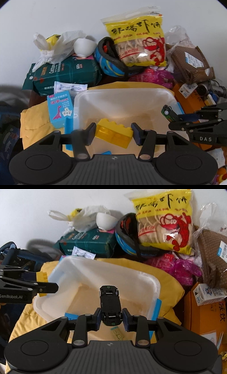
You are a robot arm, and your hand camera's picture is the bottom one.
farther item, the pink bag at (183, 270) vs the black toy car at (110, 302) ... The pink bag
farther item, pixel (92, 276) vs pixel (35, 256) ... Pixel (35, 256)
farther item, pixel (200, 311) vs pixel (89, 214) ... Pixel (89, 214)
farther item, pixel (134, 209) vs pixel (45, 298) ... Pixel (134, 209)
